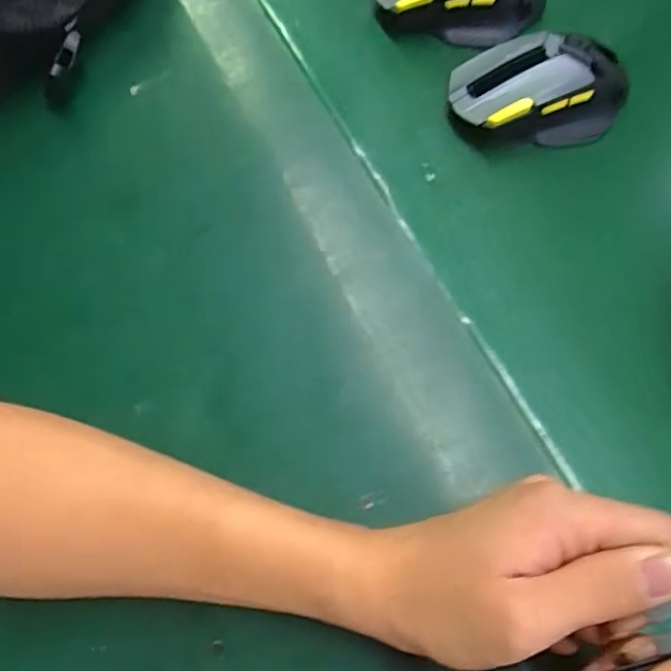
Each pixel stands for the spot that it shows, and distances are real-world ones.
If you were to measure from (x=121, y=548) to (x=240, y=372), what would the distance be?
0.112 meters

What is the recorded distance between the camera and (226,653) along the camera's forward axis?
27.4 cm

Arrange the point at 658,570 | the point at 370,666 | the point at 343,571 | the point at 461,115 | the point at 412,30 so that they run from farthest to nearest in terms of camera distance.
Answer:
the point at 412,30 > the point at 461,115 > the point at 370,666 > the point at 343,571 > the point at 658,570

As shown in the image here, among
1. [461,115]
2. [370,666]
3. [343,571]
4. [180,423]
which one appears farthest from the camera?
[461,115]

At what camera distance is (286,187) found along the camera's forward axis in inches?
14.87

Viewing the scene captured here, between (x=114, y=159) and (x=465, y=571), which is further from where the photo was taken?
(x=114, y=159)

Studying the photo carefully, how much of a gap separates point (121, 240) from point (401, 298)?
6.91 inches

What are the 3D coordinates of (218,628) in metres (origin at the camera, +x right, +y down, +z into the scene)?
(-0.055, 0.136, 0.280)

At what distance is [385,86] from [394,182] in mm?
78

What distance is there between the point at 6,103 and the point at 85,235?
10.7 centimetres

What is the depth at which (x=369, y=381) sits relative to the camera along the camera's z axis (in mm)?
314

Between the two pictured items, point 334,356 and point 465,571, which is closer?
point 465,571

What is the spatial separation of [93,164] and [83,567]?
0.257 meters

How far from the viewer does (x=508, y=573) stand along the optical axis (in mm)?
210

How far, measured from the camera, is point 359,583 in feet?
0.774

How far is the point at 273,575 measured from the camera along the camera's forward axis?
242 millimetres

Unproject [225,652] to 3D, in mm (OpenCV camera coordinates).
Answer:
(-50, 145, 274)

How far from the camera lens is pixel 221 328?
33.8 cm

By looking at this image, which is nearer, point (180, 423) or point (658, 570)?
point (658, 570)

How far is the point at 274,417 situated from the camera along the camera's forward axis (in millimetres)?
313

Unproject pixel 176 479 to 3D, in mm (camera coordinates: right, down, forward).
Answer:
(-69, 62, 259)

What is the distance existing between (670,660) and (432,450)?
0.429ft

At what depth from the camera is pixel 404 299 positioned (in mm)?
334
